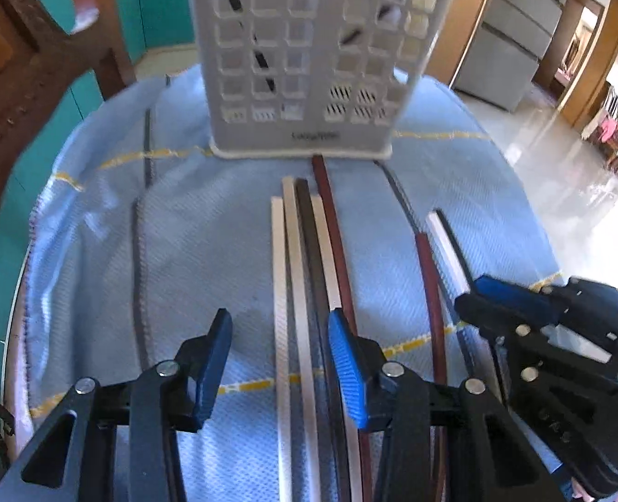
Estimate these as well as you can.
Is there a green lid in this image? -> nope
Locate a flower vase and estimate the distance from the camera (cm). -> flower vase not found
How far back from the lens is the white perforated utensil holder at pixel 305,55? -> 12.7 centimeters
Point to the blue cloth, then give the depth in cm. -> 199,249, 14.4 centimeters
